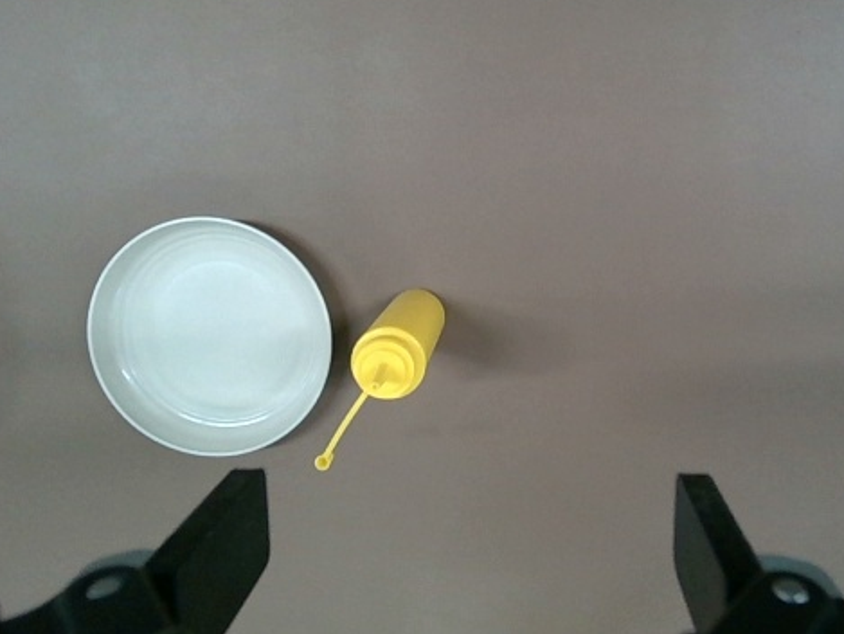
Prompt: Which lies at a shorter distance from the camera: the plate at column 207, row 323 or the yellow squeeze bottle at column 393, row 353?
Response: the yellow squeeze bottle

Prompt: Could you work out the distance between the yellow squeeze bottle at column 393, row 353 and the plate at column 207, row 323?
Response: 0.232m

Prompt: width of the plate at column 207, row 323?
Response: 0.196m

